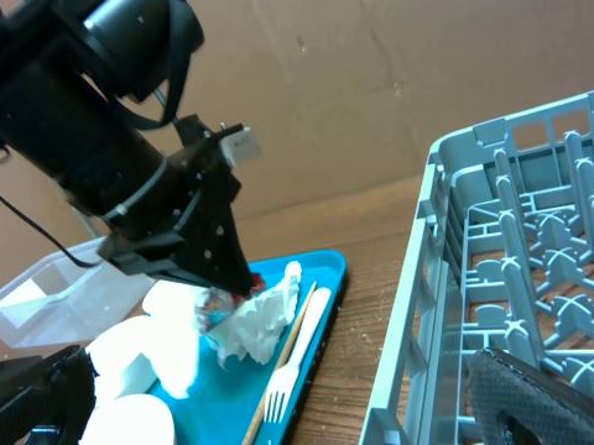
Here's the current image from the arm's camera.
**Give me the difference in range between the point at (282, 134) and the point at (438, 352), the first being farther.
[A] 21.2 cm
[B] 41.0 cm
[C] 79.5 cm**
B

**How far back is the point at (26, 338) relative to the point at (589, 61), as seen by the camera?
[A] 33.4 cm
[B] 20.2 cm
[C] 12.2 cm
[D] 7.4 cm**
B

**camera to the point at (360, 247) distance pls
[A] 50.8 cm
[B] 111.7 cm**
A

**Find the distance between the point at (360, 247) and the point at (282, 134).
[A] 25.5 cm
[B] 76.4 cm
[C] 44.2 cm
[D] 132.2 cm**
A

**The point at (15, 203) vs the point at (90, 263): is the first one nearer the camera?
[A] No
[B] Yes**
A

